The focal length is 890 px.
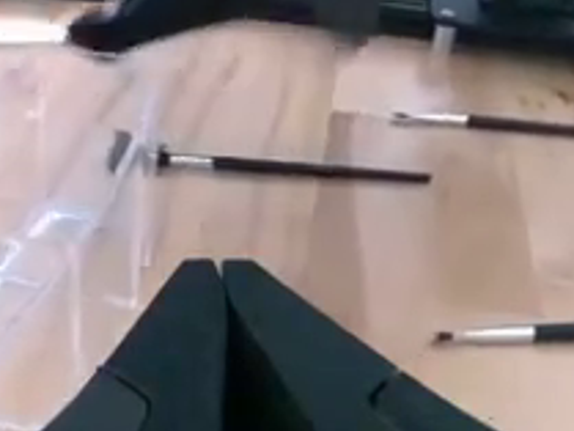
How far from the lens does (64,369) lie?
305 millimetres

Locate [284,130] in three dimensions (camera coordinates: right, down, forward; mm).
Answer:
(-3, -44, 463)

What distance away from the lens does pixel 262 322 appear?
3.48 inches

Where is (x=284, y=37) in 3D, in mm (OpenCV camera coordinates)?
(-4, -113, 563)

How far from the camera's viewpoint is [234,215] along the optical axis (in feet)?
1.293

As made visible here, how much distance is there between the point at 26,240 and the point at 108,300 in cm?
5.2

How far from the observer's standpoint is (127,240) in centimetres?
36.9

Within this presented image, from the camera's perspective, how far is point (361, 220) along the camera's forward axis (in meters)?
0.401

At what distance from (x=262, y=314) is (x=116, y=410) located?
0.081 feet

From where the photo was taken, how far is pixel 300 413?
0.072 metres

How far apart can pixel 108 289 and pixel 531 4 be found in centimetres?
35.3

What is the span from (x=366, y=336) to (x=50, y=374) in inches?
4.57

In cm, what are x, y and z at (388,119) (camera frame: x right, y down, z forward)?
(5.1, -5.2, 48.3)

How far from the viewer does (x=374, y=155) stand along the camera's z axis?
0.451 m

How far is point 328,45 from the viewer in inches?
21.90

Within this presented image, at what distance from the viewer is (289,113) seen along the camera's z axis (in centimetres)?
47.8

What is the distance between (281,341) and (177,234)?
29.8 centimetres
